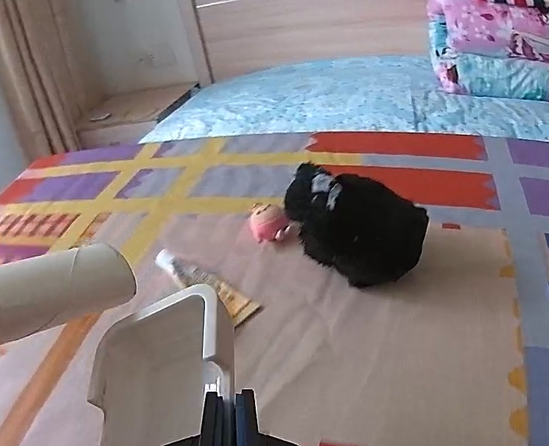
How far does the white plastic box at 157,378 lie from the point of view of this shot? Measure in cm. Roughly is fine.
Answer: 15cm
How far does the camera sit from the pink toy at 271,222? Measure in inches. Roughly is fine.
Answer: 13in
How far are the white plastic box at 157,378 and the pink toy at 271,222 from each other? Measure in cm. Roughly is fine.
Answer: 20cm
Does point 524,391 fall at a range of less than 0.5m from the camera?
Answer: yes
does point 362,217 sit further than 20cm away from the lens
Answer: yes
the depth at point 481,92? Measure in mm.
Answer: 1343mm
